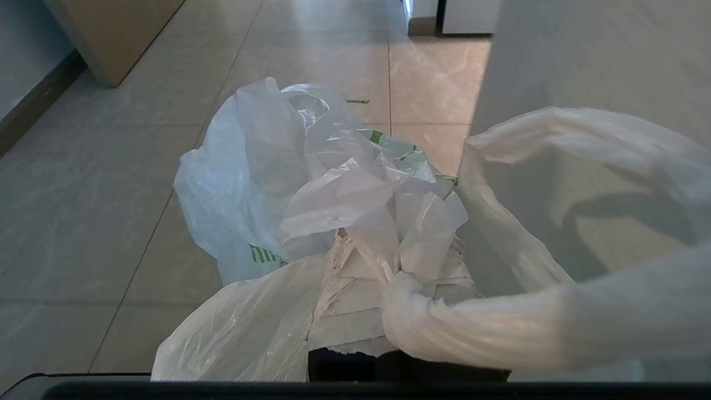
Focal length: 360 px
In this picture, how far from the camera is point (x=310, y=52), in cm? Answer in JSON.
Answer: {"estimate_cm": 146.3}
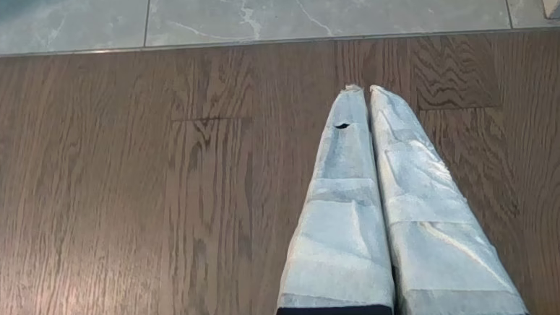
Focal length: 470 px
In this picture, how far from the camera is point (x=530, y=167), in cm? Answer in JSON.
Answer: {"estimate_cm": 68.2}
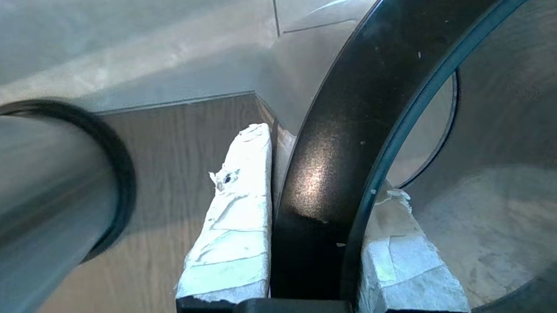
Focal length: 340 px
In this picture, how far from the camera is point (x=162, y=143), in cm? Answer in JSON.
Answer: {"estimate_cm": 49.0}
